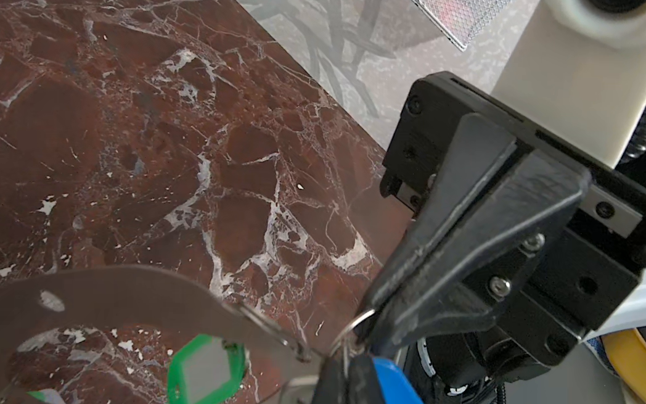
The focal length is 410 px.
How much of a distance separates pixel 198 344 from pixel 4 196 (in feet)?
0.849

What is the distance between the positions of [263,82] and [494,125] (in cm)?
44.8

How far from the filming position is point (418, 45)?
0.612m

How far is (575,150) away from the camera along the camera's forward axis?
0.140 meters

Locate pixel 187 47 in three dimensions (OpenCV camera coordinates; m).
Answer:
(-0.162, -0.177, 0.494)

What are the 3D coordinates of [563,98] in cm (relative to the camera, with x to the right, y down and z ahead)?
(8.5, -3.4, 13.7)

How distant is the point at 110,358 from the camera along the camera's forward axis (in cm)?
29.7

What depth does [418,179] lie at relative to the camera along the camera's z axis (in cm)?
18.2

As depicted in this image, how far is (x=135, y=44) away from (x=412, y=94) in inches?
15.39

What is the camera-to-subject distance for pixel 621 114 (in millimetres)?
127

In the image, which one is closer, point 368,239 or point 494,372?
point 494,372

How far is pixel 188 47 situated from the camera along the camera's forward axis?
0.494 m

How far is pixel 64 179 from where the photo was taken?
33.5cm

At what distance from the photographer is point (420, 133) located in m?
0.169

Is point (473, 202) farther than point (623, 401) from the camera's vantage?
No

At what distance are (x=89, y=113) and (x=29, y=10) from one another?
0.391 feet

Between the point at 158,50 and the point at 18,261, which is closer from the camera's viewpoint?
the point at 18,261
